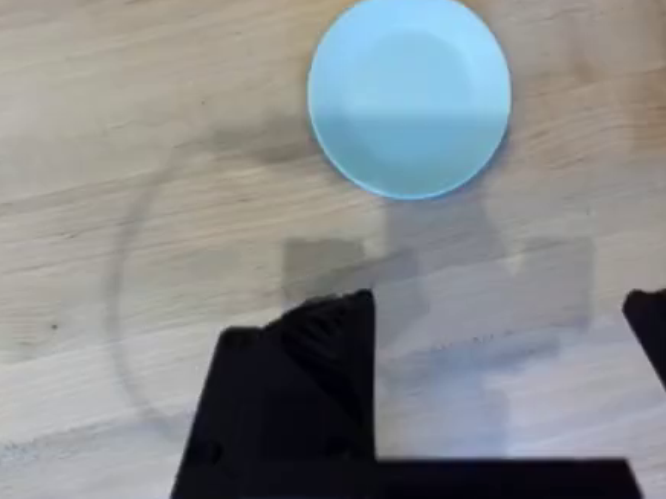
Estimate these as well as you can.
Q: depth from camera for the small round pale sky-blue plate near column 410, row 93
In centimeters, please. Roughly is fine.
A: Roughly 32 cm.
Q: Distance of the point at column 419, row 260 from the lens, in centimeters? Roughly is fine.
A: 33 cm from the camera.
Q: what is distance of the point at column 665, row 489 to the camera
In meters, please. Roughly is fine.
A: Looks like 0.35 m.
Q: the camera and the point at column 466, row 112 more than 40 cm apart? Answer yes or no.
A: no
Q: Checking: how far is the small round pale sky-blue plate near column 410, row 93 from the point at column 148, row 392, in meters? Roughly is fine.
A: I get 0.24 m.
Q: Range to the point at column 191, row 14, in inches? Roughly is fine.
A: Somewhere near 13 in.
